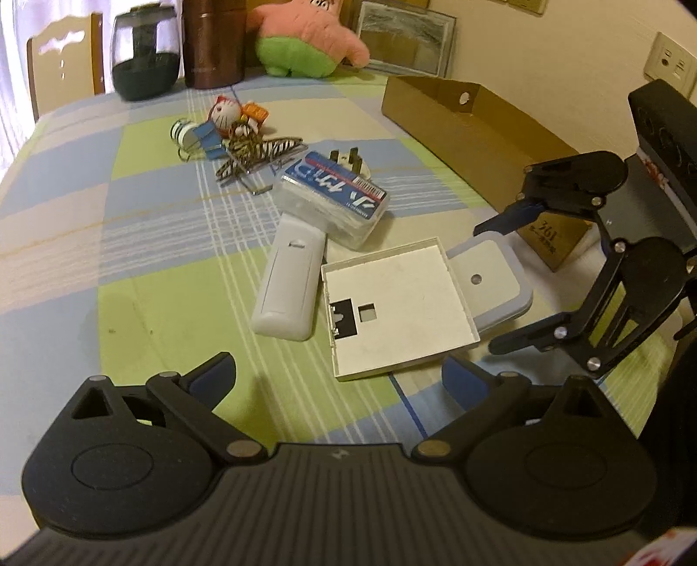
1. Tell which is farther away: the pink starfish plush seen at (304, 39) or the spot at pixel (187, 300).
pink starfish plush seen at (304, 39)
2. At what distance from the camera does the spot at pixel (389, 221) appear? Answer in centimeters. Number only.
28.7
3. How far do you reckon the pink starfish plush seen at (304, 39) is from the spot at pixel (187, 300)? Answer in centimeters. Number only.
46.3
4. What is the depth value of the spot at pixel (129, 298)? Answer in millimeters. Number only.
197
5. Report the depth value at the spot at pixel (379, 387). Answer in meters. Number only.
0.189
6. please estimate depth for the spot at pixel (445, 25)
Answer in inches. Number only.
20.0
